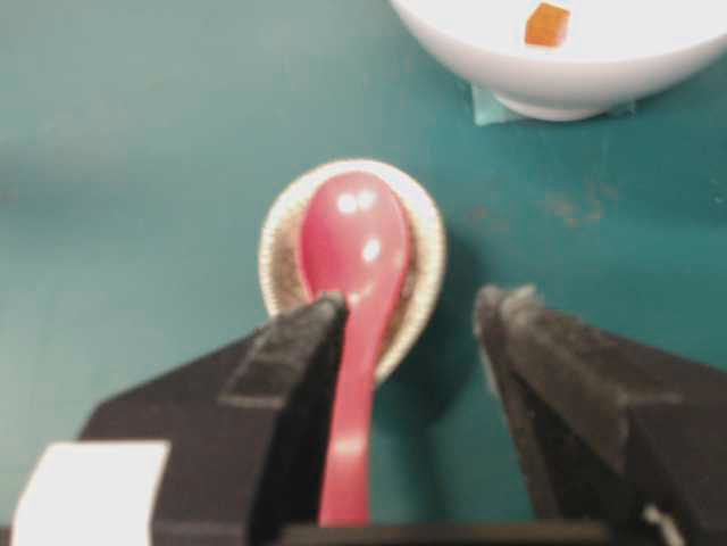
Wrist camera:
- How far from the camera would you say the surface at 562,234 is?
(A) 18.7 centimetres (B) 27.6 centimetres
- B
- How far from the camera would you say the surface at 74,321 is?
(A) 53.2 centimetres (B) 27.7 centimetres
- B
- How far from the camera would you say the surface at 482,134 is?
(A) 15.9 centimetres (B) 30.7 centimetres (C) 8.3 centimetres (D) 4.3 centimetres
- B
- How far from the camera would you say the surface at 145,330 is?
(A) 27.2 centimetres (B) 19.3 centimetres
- A
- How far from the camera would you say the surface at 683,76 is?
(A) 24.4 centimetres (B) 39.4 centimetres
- A
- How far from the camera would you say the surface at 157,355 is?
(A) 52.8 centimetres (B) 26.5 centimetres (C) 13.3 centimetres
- B
